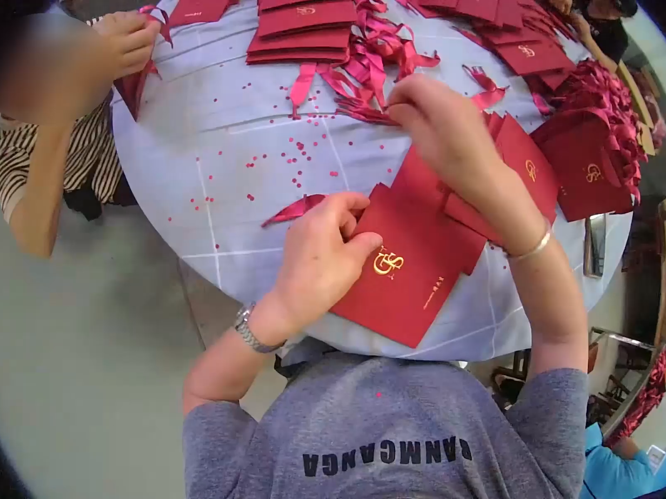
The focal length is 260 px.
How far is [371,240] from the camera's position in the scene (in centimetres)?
24.3

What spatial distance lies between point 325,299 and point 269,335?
6.1 centimetres

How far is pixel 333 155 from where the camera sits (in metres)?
0.284

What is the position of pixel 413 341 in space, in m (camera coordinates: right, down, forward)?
(0.095, 0.109, 0.278)

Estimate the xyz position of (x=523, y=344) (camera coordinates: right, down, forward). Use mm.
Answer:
(289, 142, 288)

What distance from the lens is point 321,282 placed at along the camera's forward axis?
0.204 meters

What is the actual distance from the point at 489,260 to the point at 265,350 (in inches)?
11.09

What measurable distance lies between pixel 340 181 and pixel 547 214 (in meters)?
0.284

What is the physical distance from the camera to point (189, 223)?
0.279 m

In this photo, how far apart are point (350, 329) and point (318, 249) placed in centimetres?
12.0

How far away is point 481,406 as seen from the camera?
194mm

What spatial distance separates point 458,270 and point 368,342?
0.137 metres

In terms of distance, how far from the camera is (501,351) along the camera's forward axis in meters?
0.285

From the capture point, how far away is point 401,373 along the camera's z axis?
0.903 ft

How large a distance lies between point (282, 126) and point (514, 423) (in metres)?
0.421

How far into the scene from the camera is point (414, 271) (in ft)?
0.889

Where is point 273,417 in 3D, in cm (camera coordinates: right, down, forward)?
(-6.8, 18.0, 22.7)

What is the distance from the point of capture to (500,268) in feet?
0.923
